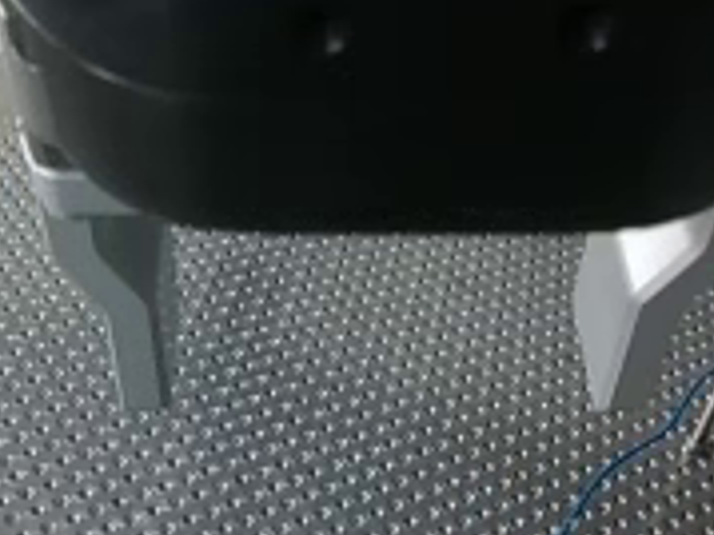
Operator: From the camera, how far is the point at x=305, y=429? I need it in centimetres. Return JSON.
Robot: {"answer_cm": 73.5}
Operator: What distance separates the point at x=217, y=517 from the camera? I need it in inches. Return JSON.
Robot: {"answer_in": 26.1}
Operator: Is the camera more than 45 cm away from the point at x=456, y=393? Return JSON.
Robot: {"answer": true}
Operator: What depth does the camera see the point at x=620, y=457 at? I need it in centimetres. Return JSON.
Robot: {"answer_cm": 74.1}
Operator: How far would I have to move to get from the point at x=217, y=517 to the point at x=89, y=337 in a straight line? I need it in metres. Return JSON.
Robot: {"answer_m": 0.171}
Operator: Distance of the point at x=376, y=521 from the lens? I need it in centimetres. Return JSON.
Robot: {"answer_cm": 68.3}
